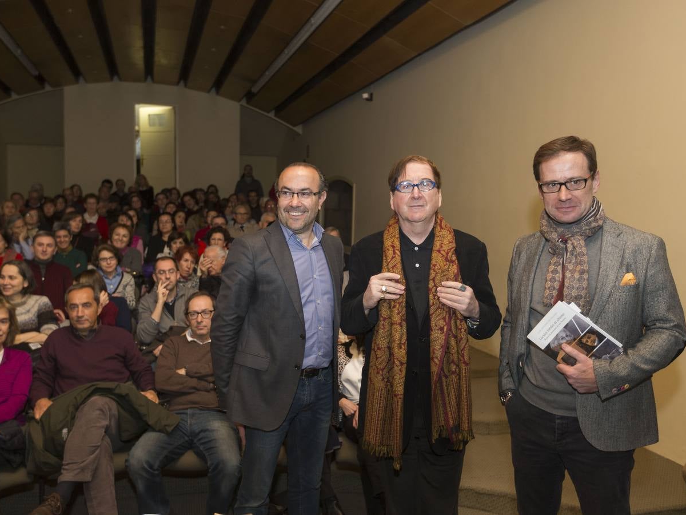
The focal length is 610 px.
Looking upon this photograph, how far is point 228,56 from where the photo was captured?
1030 centimetres

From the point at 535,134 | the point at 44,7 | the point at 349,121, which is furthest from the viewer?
the point at 349,121

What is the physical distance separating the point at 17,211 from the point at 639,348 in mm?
8004

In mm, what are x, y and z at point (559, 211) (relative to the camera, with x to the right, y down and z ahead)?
(628, -134, 1798)

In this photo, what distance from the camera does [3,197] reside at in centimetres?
1337

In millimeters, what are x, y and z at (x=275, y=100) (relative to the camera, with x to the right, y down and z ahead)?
(-1357, -3128, 12242)

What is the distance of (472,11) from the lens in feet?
18.1

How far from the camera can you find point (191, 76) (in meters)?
12.1

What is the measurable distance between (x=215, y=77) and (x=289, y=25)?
4.37 meters

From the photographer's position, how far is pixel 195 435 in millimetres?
3007

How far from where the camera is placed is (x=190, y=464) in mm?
3028

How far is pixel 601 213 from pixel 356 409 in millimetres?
1539

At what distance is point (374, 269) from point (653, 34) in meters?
2.77

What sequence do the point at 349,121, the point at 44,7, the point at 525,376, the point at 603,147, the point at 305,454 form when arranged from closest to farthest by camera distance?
the point at 525,376
the point at 305,454
the point at 603,147
the point at 44,7
the point at 349,121

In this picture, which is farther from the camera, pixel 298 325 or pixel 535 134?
pixel 535 134

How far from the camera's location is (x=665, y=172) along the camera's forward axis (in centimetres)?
361

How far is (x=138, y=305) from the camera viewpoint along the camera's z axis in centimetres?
447

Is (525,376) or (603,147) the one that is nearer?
(525,376)

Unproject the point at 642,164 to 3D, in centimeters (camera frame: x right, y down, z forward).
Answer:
(183, -57, 379)

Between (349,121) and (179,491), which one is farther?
(349,121)

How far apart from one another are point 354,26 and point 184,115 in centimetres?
700

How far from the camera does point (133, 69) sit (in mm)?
11780

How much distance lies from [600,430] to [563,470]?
0.25 m
